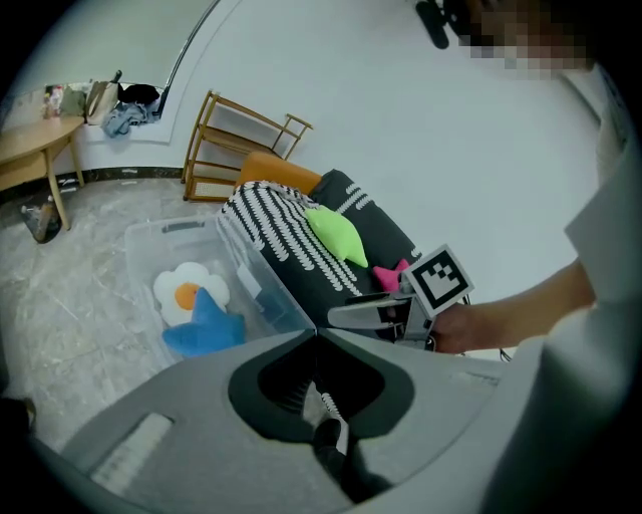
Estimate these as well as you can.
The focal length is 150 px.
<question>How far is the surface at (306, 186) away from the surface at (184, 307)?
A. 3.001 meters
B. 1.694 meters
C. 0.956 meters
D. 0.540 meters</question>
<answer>C.</answer>
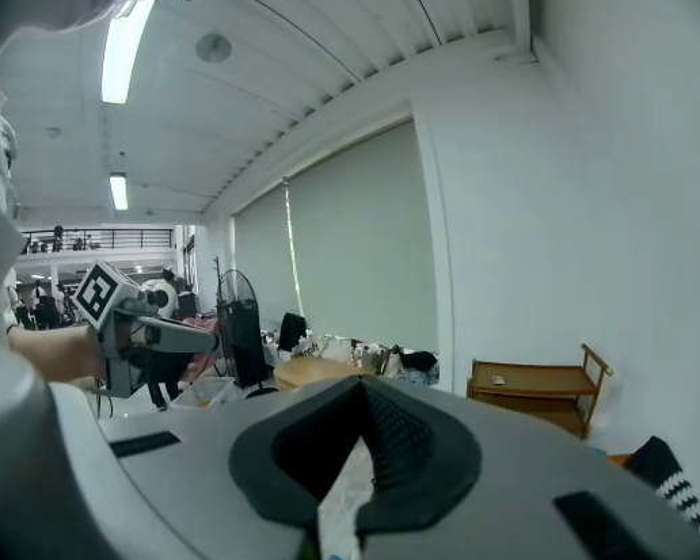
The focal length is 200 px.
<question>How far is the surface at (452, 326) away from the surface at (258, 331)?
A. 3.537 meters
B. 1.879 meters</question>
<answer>B.</answer>
